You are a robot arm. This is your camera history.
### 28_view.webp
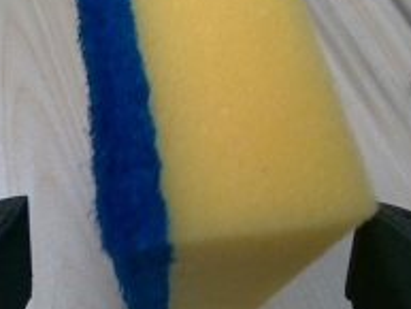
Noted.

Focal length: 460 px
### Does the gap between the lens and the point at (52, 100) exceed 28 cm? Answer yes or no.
No

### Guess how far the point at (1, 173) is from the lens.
17.5 cm

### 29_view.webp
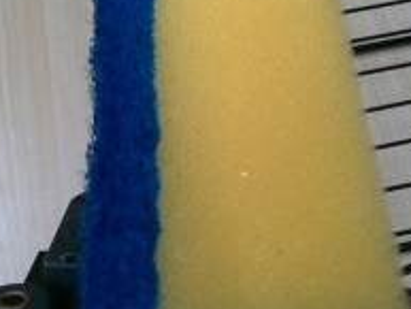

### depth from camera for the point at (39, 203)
21.0 cm

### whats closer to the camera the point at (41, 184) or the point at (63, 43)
The point at (41, 184)

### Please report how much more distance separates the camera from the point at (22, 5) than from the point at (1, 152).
4.6 cm

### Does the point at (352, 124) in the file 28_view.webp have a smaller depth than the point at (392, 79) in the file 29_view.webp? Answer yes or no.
Yes

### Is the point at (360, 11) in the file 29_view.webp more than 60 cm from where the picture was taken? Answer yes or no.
No

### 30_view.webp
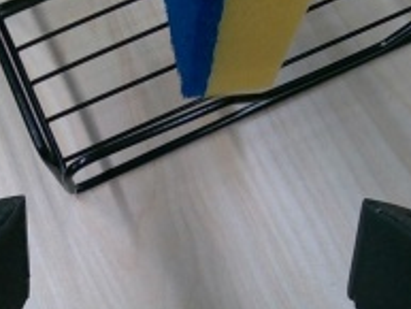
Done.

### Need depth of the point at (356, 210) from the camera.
19.8 cm

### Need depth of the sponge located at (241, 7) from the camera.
12.9 cm

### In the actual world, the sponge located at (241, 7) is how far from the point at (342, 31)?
11.7 cm

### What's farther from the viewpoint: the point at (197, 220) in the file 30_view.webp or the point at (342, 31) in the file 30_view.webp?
The point at (342, 31) in the file 30_view.webp

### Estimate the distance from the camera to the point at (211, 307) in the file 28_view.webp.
11.4 cm

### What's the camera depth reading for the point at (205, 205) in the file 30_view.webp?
19.4 cm

